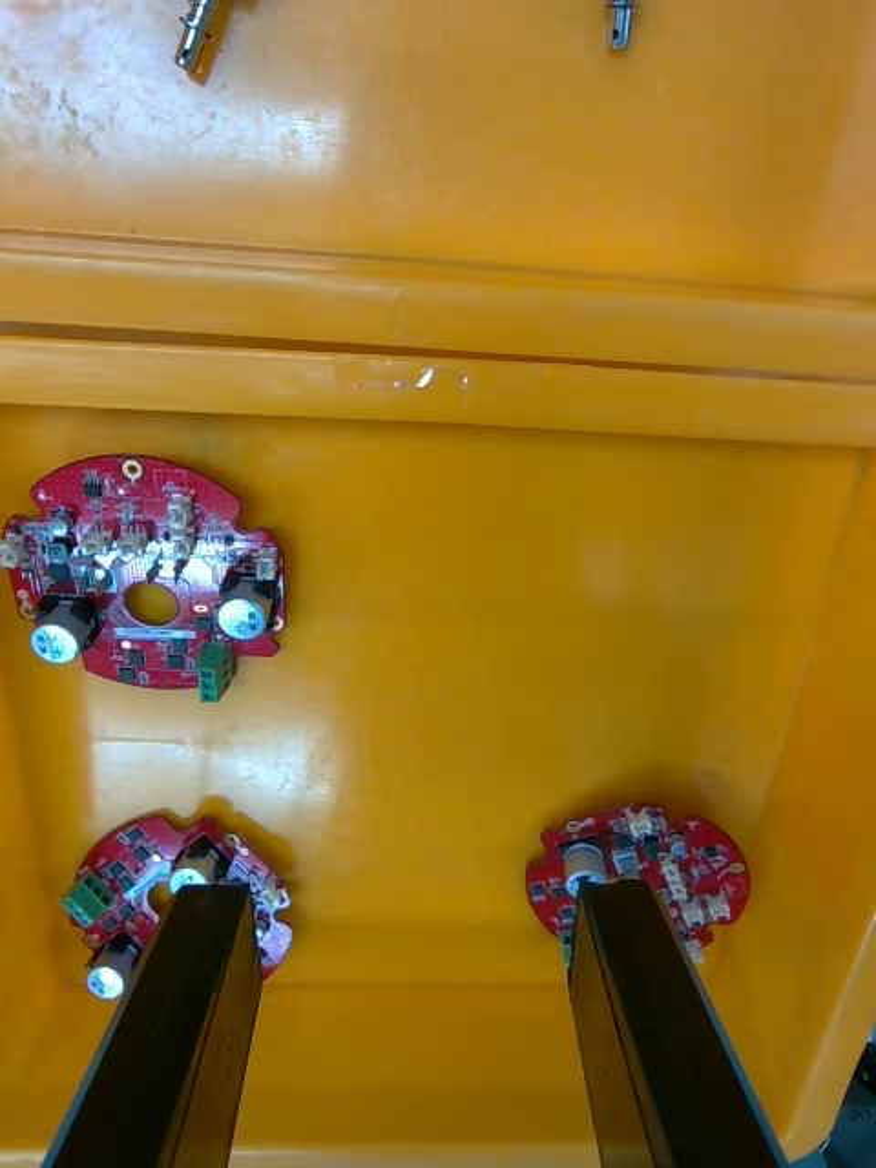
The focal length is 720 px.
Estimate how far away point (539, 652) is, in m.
0.265
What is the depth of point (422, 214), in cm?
21.1
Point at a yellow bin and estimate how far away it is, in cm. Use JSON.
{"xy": [548, 420], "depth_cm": 17.1}
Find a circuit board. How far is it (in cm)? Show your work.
Position in the image: (698, 873)
Opposite edges: (535, 861), (748, 893)
Apparent size = sqrt((748 - 535)**2 + (893 - 861)**2) = 215 px
Physical size ~ 8.8 cm
Depth = focal length * physical size / apparent size = 720 * 8.8 / 215 = 29.5 cm
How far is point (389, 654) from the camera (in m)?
0.263
